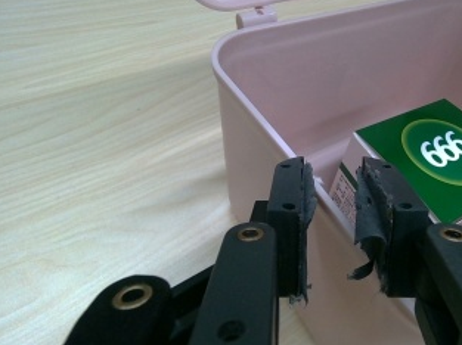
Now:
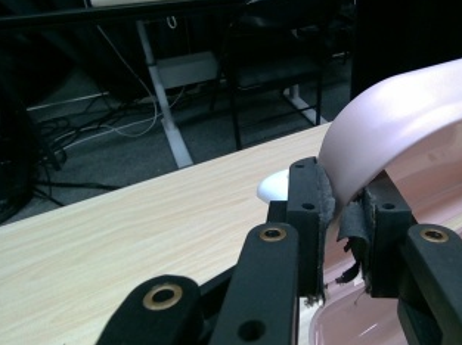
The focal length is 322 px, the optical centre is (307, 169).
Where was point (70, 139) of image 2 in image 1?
out of view
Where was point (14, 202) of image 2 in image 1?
out of view
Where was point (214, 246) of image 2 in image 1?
[112, 64]
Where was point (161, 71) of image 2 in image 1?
out of view
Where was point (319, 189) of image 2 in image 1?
on the gripper
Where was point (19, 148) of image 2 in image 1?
out of view
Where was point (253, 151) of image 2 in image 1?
out of view
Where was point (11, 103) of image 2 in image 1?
out of view
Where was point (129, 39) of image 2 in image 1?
out of view
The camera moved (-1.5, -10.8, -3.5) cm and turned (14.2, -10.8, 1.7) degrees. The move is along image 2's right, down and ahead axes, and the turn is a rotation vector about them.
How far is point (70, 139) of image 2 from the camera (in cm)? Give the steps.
In image 1: out of view, so can't triangulate
Depth ≈ 163.3 cm
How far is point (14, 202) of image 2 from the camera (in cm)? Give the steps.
In image 1: out of view, so can't triangulate
Depth ≈ 124.1 cm
